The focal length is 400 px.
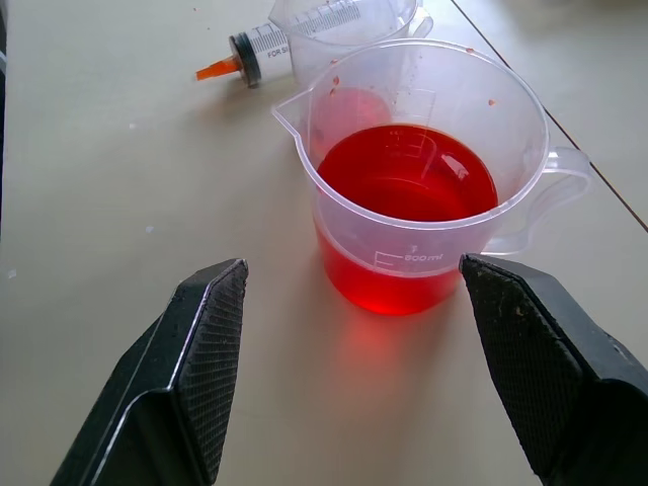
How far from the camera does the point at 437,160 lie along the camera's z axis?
0.663ft

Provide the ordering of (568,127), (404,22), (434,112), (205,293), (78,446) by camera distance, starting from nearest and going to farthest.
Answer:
(78,446) < (205,293) < (434,112) < (568,127) < (404,22)

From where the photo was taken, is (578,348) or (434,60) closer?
(578,348)

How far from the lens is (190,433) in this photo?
2.42 inches

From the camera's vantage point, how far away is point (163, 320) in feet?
0.225

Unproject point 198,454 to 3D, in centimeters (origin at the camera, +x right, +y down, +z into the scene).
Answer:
(-1.9, 3.4, 6.4)

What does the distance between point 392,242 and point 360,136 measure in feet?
0.278

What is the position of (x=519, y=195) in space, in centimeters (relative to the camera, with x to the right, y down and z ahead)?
(6.5, -1.5, 12.9)

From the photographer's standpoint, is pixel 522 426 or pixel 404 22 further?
pixel 404 22

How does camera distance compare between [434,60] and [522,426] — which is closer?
[522,426]

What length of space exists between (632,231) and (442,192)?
0.404 ft

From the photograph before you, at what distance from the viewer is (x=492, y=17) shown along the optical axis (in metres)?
0.329

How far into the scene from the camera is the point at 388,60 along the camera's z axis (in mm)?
173

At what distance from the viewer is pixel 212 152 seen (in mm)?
276

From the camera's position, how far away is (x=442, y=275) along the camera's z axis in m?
0.166

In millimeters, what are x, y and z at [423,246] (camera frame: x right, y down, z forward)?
(35, 1, 136)

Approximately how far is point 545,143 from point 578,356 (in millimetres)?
103

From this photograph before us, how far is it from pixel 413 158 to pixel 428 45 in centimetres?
5.7

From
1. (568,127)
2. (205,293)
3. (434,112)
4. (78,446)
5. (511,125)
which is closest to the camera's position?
(78,446)

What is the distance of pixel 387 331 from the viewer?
212 mm

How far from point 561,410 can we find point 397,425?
136 mm

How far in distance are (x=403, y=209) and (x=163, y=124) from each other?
191 mm

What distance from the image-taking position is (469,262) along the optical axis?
0.328 feet
